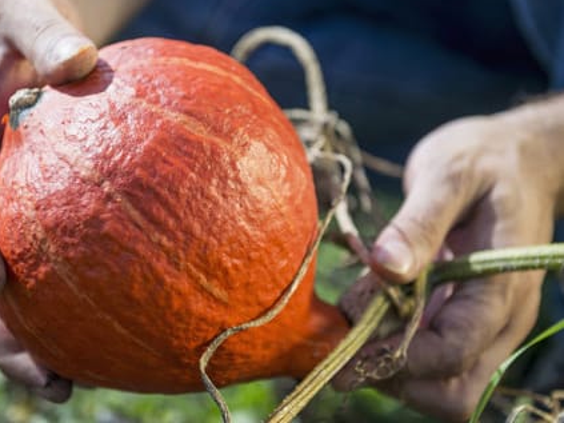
Operator: the depth at the hokkaido squash? Report lengths in mm. Just the number.
Robot: 585
Operator: What's the camera depth reading for pixel (244, 114)? Report lengths in mm. Just the number.
Robot: 613
Operator: Estimate how far from the lens pixel (527, 258) is. Report lengths in mm. Just the number.
Robot: 636
